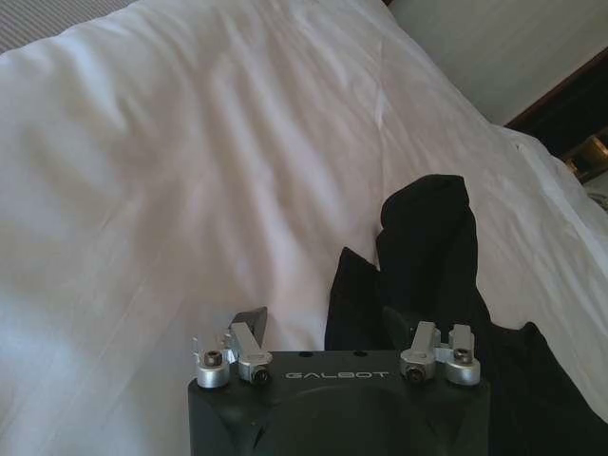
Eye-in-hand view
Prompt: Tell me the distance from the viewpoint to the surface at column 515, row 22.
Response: 2.832 meters

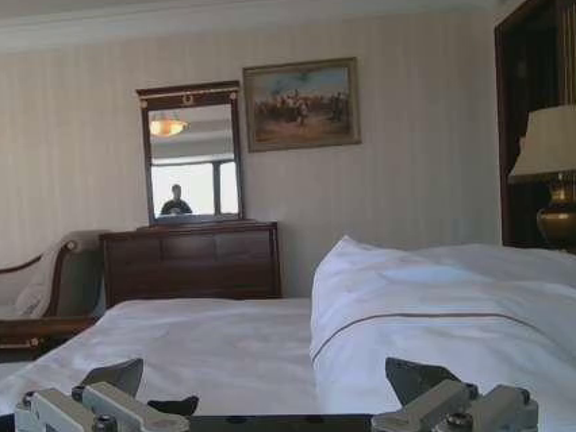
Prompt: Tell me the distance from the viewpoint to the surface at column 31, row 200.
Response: 3.810 meters

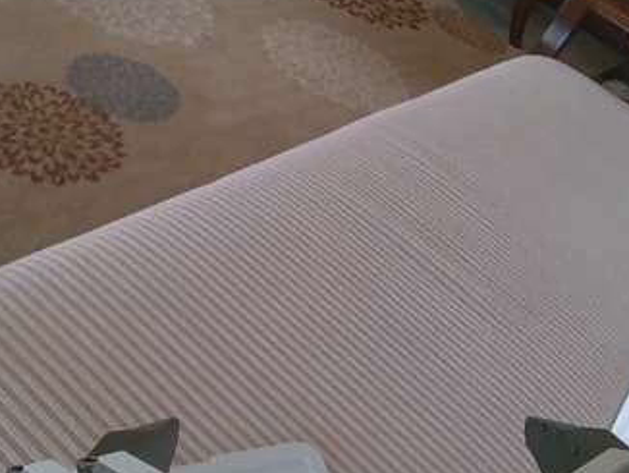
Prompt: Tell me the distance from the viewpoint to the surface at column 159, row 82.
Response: 1.698 meters

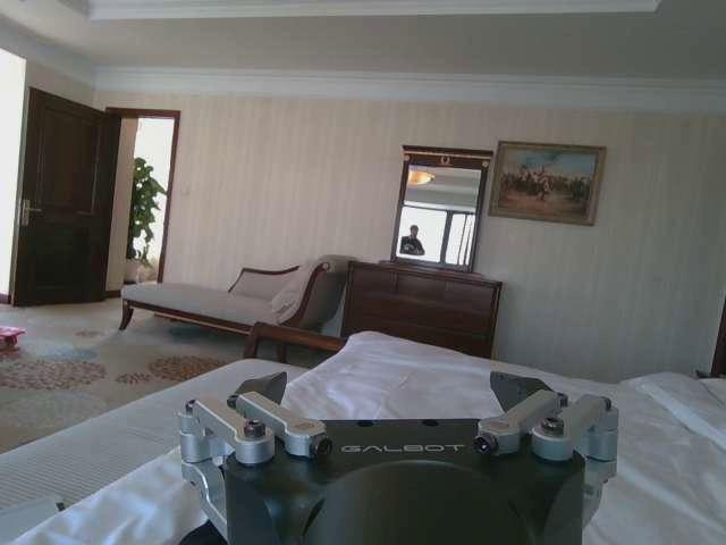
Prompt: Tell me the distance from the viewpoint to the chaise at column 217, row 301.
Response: 3.629 meters

